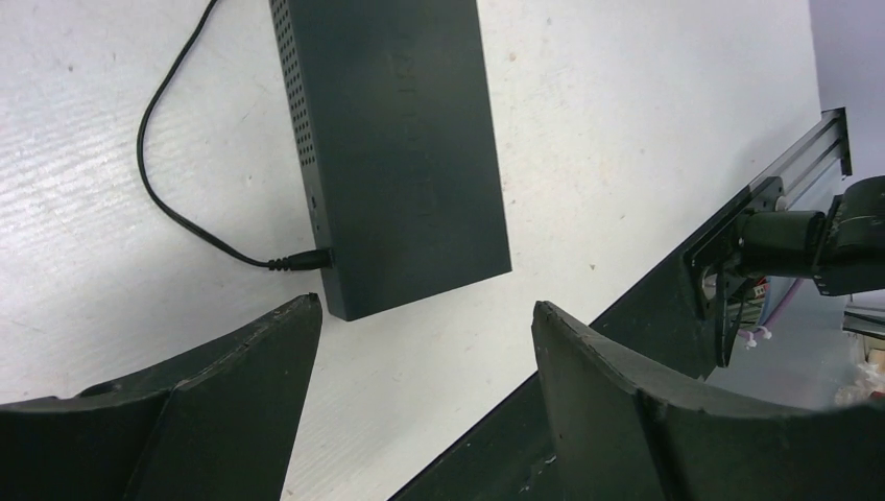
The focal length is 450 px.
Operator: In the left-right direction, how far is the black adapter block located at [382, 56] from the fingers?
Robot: left by 2.2 cm
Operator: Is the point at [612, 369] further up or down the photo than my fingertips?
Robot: down
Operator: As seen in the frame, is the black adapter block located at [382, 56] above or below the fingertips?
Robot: above
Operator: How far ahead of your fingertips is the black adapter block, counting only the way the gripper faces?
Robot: 11.7 cm
